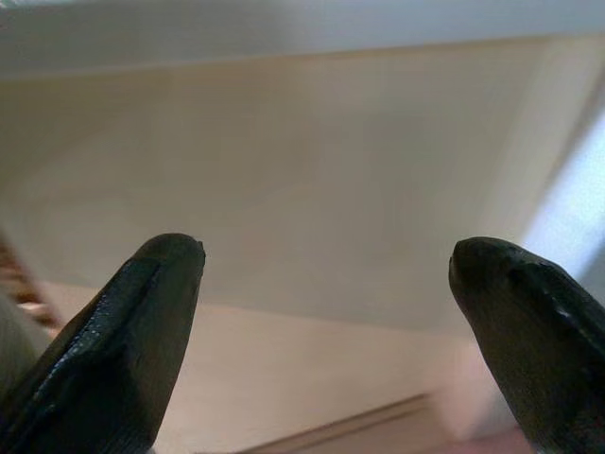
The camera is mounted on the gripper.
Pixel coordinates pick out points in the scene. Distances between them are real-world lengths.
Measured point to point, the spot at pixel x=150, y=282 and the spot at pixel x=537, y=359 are 3 inches apart.
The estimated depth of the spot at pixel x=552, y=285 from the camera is 3 inches.
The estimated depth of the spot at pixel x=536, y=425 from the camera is 3 inches.
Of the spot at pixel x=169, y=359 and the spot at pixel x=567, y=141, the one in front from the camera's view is the spot at pixel x=169, y=359.
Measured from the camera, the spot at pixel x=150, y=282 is 3 inches away.
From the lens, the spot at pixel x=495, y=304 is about 3 inches away.
